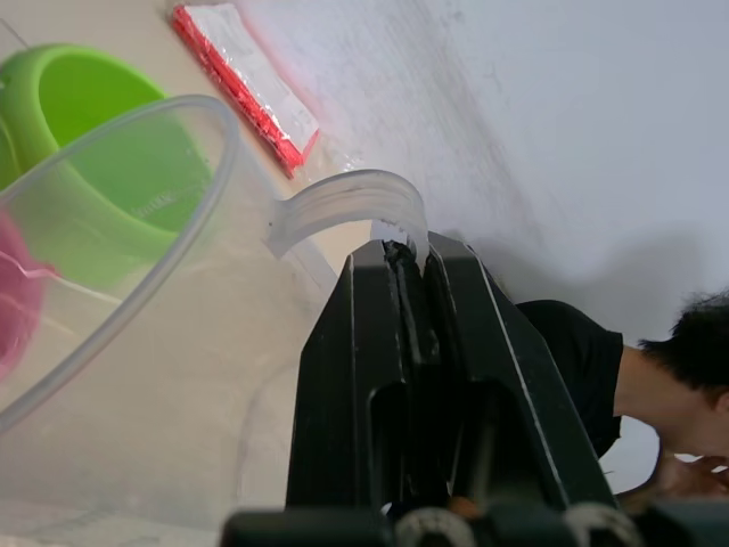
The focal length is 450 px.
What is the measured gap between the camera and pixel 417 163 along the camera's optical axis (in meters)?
0.708

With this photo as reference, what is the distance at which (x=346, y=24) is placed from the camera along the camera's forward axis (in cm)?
58.2

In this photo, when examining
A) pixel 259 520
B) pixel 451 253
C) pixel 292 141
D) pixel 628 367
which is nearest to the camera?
pixel 259 520

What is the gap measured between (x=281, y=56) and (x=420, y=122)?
217mm

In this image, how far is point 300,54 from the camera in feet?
1.952

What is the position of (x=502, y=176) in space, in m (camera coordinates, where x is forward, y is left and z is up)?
(0.720, -0.223, 0.153)

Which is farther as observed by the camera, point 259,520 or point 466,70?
point 466,70

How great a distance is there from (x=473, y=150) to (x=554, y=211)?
7.37 inches

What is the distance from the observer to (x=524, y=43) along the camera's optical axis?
0.592 meters

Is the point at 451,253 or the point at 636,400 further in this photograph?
the point at 636,400

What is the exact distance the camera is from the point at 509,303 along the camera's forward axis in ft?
0.216

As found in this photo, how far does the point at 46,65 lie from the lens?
0.631ft

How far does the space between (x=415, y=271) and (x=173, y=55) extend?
1.529ft

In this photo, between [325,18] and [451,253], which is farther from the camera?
[325,18]

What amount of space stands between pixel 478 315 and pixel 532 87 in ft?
2.165

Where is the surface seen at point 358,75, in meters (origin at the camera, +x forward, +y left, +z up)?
(0.620, 0.009, 0.272)

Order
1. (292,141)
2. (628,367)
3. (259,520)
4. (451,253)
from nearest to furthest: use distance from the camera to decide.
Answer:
(259,520), (451,253), (292,141), (628,367)

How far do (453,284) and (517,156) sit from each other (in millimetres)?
694

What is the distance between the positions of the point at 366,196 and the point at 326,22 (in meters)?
0.581

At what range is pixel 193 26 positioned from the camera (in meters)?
0.463

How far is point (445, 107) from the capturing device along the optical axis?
0.653 meters

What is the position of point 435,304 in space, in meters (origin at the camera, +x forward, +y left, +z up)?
(0.067, -0.011, -0.005)

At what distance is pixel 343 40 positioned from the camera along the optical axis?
593mm
